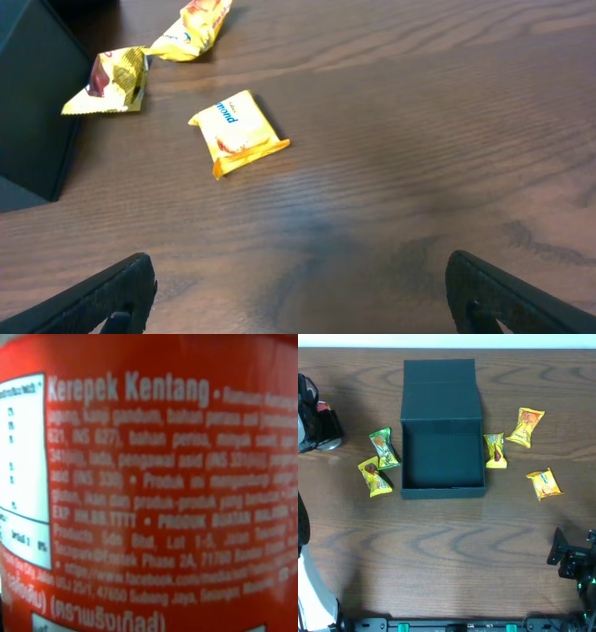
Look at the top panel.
- finger-to-yellow wrapped snack seen at x=236, y=134 gap: 15.2 cm
